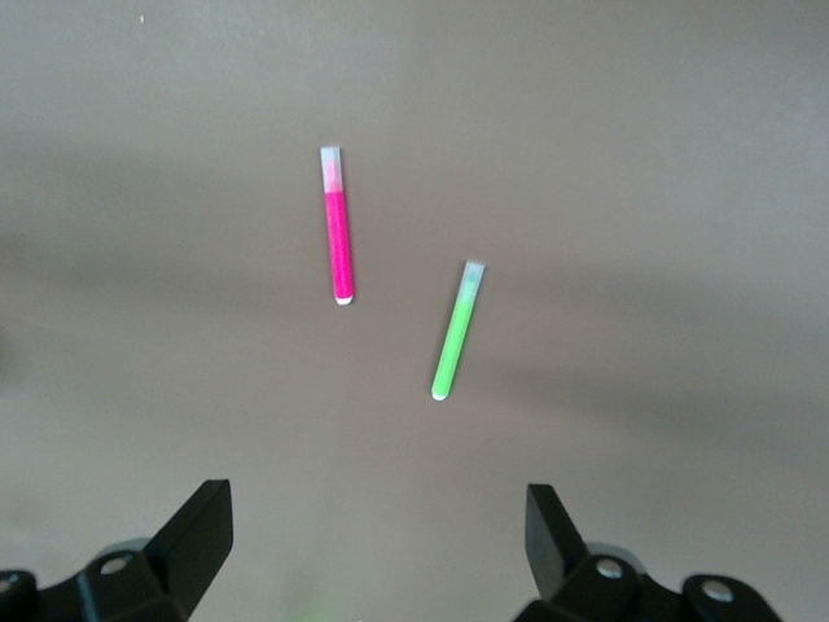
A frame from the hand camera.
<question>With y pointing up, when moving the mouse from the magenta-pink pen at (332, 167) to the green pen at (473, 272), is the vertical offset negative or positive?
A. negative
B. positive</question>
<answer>A. negative</answer>
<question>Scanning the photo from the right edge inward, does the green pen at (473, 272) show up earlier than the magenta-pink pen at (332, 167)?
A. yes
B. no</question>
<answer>A. yes</answer>
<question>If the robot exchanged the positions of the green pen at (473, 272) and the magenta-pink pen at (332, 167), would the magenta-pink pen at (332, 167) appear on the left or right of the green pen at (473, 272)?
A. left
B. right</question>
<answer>B. right</answer>
